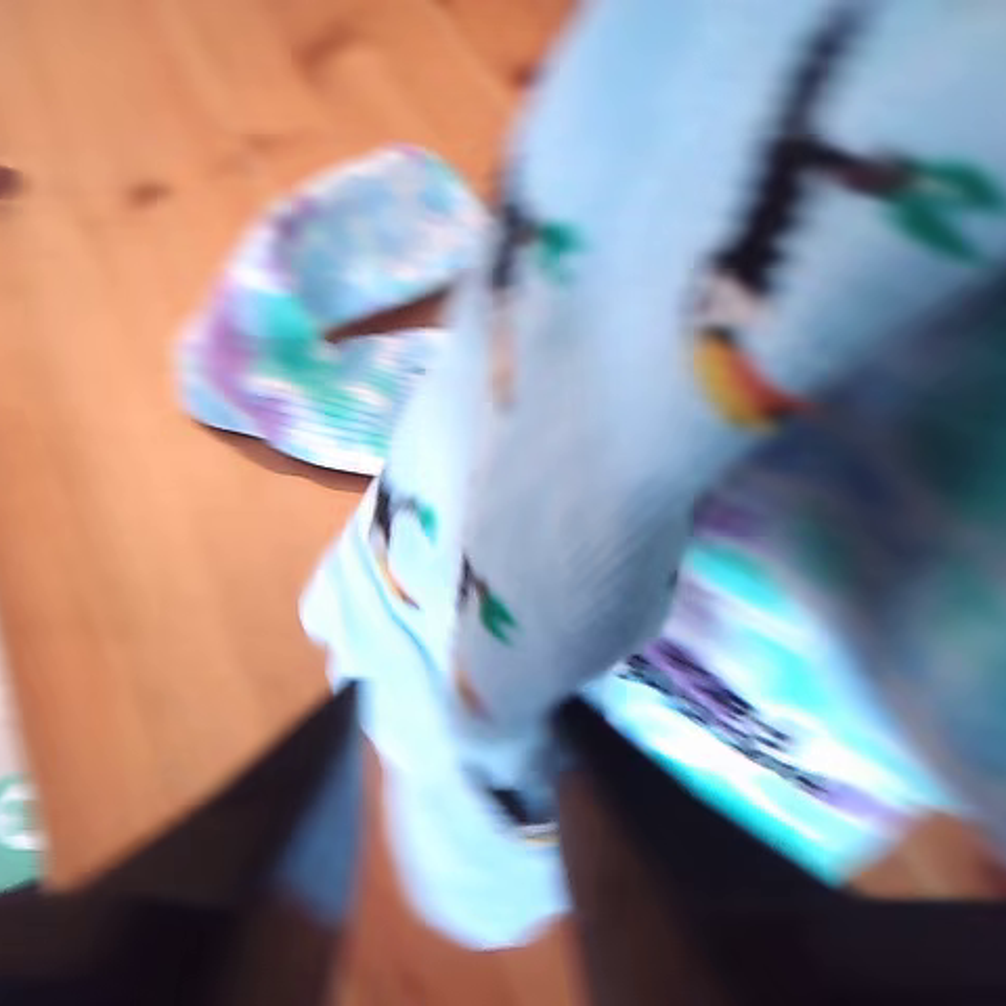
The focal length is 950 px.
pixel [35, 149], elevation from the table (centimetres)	0.0
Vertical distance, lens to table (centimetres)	33.4
